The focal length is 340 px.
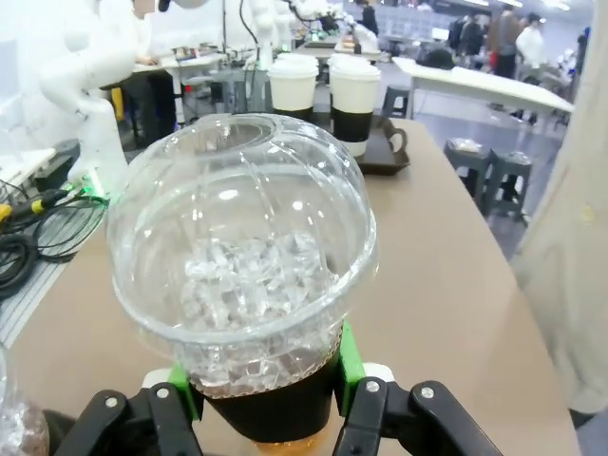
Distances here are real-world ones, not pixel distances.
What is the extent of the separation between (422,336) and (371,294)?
0.074m

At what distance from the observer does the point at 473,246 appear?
42.9cm

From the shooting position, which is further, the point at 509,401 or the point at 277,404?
the point at 509,401

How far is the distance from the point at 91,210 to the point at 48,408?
63.8cm

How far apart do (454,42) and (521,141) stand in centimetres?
290.3

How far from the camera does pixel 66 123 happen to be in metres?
2.518

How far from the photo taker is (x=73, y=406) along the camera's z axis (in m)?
0.238

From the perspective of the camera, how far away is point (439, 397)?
90 millimetres

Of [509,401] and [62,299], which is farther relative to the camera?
[62,299]

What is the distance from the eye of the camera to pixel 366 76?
533mm

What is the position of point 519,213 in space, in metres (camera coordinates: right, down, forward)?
(1.512, -0.164, 2.097)

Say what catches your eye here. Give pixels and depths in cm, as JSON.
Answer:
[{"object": "cup", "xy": [242, 276], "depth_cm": 9.1}]

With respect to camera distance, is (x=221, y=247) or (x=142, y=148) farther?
(x=142, y=148)

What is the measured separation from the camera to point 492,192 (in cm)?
205.4

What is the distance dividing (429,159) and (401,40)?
5.895 meters

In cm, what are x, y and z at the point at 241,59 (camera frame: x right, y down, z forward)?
(-47.8, -135.6, 237.2)

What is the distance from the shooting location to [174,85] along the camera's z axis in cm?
223.5

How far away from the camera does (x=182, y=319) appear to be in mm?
88
